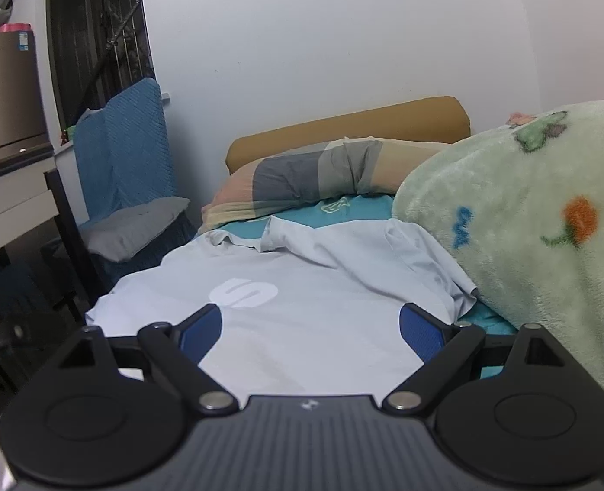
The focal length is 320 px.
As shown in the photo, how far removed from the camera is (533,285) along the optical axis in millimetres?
235

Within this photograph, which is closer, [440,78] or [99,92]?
[440,78]

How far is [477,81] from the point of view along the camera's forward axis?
0.89m

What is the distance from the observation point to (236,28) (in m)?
1.00

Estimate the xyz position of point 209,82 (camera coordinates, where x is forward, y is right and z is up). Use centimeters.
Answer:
(111.3, -36.8, 63.3)

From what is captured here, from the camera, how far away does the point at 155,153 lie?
1.06m

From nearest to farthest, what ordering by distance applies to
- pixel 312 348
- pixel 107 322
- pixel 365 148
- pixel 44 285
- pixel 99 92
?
pixel 312 348, pixel 107 322, pixel 365 148, pixel 44 285, pixel 99 92

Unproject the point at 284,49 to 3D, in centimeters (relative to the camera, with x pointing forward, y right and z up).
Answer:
(100.2, -6.6, 70.3)

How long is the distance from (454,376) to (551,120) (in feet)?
1.16

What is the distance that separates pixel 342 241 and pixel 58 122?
6.444ft

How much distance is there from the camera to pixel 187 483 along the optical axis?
0.04 metres

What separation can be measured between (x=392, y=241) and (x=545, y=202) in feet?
0.68

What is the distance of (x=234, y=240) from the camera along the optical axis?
605 mm

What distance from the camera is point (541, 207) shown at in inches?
9.35

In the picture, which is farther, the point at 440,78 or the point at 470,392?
the point at 440,78

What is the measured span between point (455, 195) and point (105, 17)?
1.88 meters

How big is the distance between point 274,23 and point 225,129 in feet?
1.50

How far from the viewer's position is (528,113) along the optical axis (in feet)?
2.90

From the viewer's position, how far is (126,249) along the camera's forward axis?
2.708 feet

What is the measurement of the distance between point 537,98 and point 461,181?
37.43 inches

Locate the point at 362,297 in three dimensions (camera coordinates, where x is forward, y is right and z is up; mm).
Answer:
(370, 70, -61)

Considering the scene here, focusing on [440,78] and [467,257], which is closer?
[467,257]

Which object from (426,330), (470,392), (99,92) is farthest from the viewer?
(99,92)
